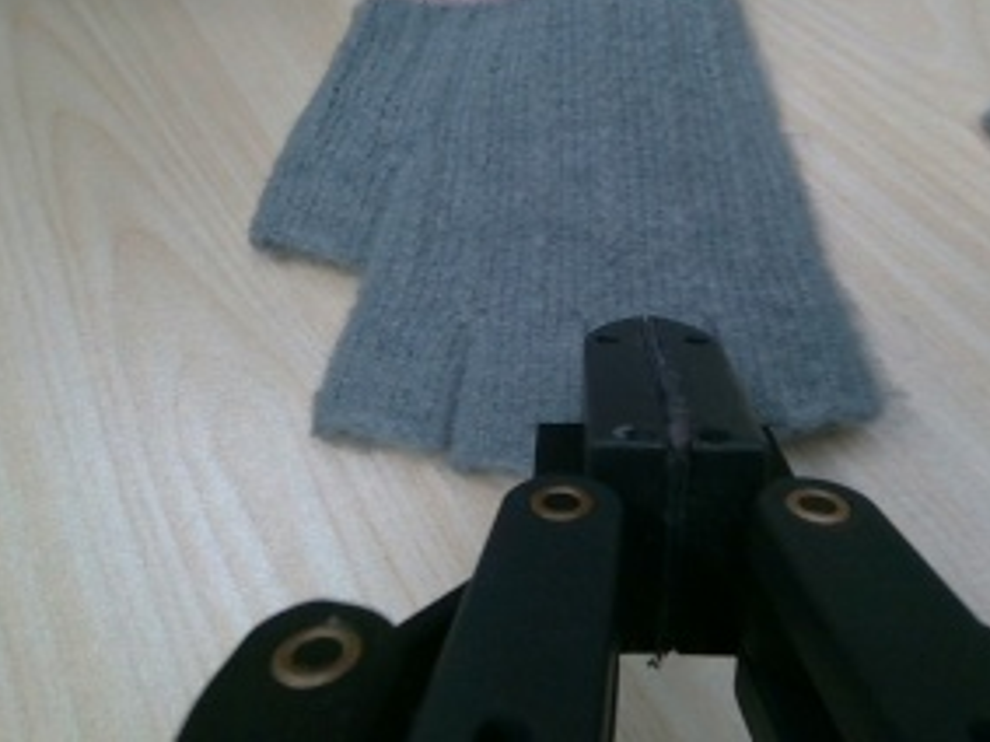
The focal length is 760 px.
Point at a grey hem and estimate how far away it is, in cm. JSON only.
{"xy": [582, 197], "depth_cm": 14.3}
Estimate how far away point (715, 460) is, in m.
0.074
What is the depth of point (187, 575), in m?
0.130
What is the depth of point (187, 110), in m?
0.177
